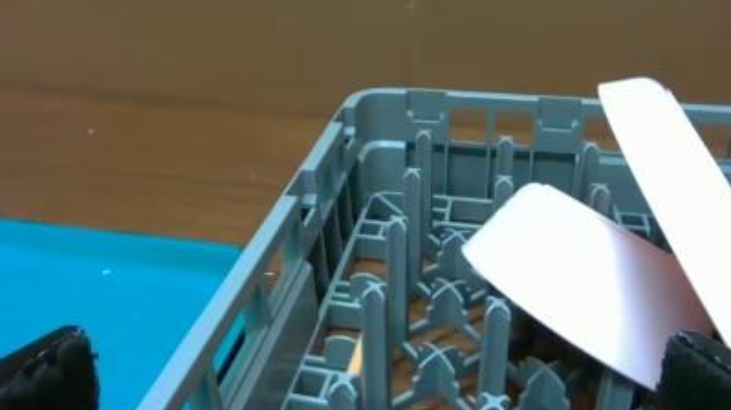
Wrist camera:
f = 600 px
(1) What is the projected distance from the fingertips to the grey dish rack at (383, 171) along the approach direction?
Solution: About 33.7 centimetres
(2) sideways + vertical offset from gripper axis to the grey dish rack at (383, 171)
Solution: 0.4 centimetres right, 13.9 centimetres down
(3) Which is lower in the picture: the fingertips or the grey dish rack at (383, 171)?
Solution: The fingertips
